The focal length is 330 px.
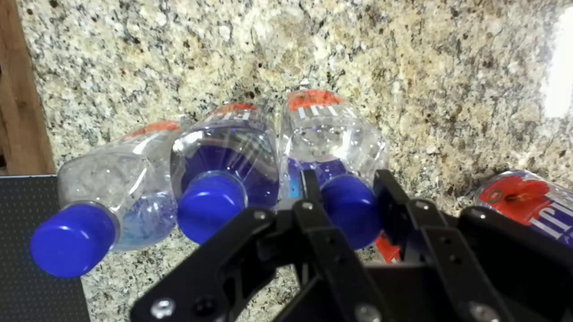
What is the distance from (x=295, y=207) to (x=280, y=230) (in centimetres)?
1.2

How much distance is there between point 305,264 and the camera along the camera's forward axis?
0.107m

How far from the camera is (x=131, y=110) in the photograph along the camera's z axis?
30.7 centimetres

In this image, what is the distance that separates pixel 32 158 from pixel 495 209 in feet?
4.677

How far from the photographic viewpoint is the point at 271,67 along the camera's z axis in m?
0.303

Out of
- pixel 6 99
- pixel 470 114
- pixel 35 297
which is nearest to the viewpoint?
pixel 470 114

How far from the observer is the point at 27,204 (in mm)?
1229

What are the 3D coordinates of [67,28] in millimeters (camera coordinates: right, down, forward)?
(-192, -116, 285)

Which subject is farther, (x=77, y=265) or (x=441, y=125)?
(x=441, y=125)

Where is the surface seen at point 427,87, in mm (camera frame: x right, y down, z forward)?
(134, -71, 316)

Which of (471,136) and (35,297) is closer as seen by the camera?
(471,136)

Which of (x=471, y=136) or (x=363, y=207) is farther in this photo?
(x=471, y=136)

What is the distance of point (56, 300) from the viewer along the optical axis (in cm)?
134.7

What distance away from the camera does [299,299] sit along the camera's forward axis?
8.4 centimetres

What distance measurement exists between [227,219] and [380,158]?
0.098 m

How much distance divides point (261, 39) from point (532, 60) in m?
0.257

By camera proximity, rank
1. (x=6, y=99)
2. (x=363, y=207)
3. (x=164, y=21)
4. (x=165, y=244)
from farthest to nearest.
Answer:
(x=6, y=99) > (x=165, y=244) > (x=164, y=21) > (x=363, y=207)

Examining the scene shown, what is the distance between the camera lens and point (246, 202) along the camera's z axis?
16.4cm

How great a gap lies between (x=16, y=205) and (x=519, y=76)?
155.7 cm

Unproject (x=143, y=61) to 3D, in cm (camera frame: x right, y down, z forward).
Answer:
(-13.0, -9.0, 29.6)

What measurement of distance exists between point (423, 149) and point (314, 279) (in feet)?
0.918

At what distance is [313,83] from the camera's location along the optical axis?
30.9cm

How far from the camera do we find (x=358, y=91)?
314 mm
